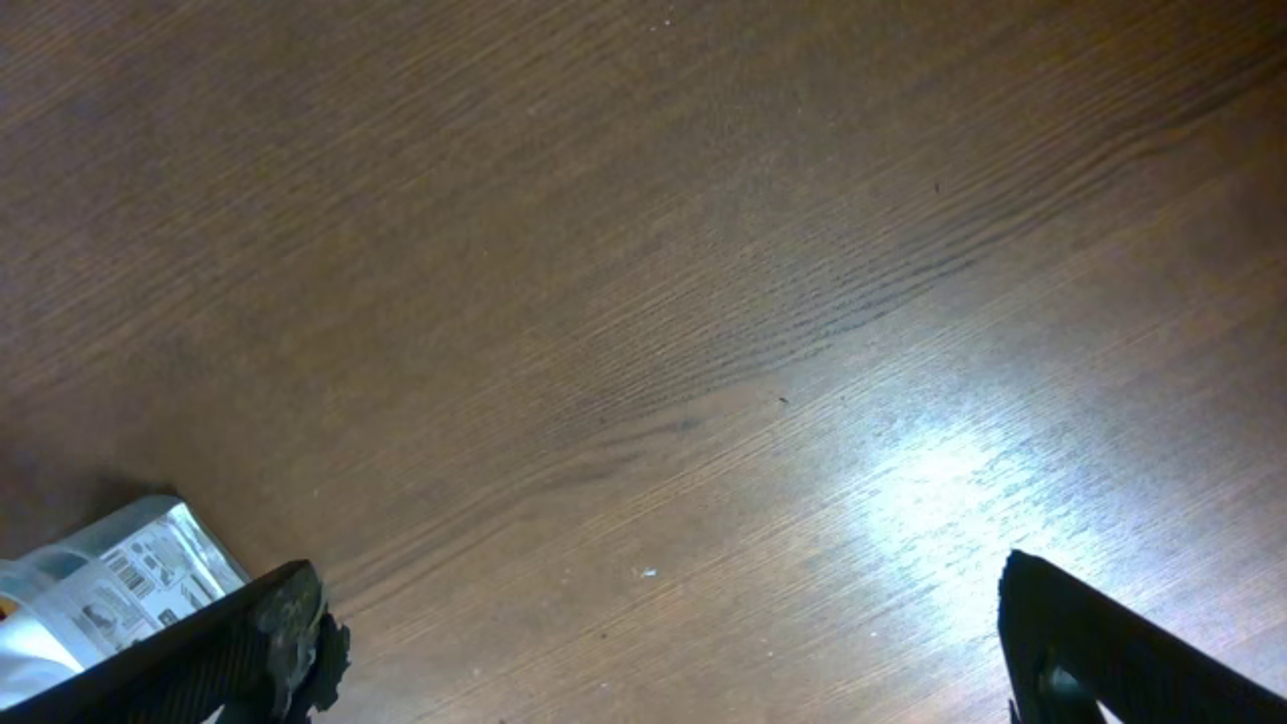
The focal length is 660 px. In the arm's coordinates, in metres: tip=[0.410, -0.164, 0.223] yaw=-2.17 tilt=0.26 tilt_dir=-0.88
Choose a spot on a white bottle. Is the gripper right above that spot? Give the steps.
White bottle: pixel (109, 584)
Where the gripper would land: (605, 346)
Error right in the picture ≈ -0.197 m
Error up in the picture ≈ -0.082 m
Picture right, in the arm's axes = (cos(yaw), sin(yaw)) = (cos(-2.17), sin(-2.17)) = (-0.564, -0.826)
Picture up, in the arm's axes = (-sin(yaw), cos(yaw)) = (0.826, -0.564)
Move = error right * picture right + error up * picture up = -0.197 * (-0.564, -0.826) + (-0.082) * (0.826, -0.564) = (0.043, 0.209) m
Goal = tip + move = (0.410, -0.164) + (0.043, 0.209) = (0.453, 0.045) m
Distance to move = sqrt(0.043^2 + 0.209^2) = 0.213 m
Lined up (within 0.02 m)? 0.213 >= 0.02, so no
